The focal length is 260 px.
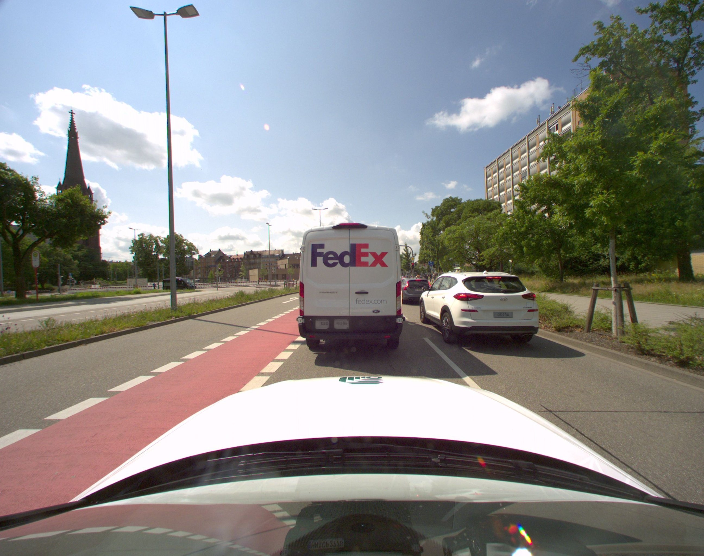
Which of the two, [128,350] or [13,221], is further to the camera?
[13,221]

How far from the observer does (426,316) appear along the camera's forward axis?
8.29m

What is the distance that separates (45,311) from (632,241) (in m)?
34.2

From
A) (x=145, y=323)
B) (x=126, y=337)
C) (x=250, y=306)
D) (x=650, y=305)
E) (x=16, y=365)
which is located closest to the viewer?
(x=16, y=365)

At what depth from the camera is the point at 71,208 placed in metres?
22.9

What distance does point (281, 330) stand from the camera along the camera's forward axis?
7.60 metres

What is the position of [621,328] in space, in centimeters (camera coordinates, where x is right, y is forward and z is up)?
(538, 535, -104)

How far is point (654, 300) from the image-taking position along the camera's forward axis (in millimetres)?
10253

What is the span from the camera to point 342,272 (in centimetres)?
491

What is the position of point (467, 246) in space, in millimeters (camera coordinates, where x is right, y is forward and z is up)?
(14407, 34468, 3874)

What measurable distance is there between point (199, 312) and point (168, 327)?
106 inches

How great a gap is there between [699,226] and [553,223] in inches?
510

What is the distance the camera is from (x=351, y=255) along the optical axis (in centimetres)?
494

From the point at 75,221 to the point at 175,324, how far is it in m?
23.2

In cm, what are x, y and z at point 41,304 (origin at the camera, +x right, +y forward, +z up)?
(-2155, 1801, -190)

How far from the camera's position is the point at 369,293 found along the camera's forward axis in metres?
4.85

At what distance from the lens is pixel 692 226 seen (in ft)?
39.9

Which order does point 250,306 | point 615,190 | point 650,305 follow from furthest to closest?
point 250,306 → point 650,305 → point 615,190

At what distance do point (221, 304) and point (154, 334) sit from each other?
18.4 ft

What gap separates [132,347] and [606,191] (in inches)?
408

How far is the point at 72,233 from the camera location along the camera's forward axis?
78.7 feet

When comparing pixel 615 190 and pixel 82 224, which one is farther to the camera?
pixel 82 224

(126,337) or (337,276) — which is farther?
(126,337)
